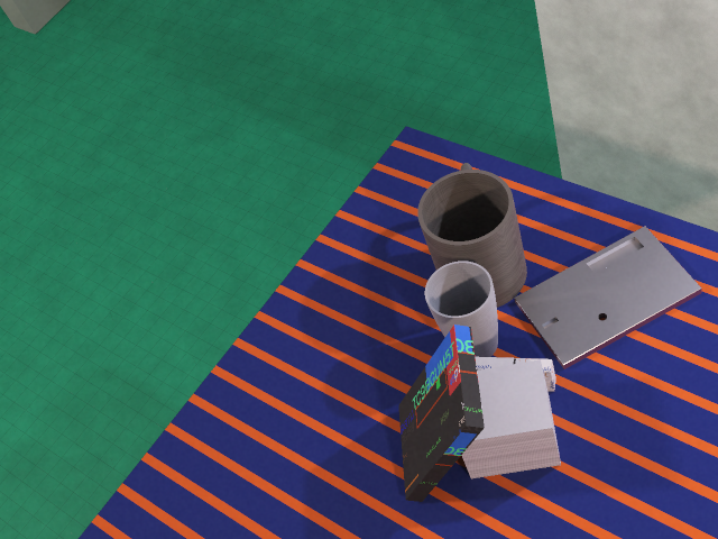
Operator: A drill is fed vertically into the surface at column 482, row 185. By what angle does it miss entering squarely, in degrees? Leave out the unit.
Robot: 90
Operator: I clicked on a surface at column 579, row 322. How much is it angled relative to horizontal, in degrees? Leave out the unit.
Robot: 0
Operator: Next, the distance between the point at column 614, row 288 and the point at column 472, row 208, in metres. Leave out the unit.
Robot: 0.156
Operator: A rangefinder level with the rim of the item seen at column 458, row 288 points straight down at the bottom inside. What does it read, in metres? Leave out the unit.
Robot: 0.091
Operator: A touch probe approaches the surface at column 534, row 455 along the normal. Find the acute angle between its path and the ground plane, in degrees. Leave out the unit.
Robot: 0
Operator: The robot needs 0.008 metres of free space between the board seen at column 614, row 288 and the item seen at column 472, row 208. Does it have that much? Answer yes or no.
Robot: no
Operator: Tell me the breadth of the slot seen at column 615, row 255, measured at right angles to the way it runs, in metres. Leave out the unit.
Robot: 0.015
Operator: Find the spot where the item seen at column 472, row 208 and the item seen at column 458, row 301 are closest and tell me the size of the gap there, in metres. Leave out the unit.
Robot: 0.006
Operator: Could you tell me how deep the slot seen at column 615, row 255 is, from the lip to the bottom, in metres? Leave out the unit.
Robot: 0.006
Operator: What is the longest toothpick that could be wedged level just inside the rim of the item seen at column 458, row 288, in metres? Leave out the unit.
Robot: 0.057
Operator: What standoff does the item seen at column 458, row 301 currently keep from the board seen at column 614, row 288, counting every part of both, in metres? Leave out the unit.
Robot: 0.032
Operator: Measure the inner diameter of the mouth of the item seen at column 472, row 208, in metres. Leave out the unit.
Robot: 0.081
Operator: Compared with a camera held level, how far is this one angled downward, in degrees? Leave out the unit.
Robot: 51
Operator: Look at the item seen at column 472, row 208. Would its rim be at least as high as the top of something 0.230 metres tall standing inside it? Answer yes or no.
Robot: no
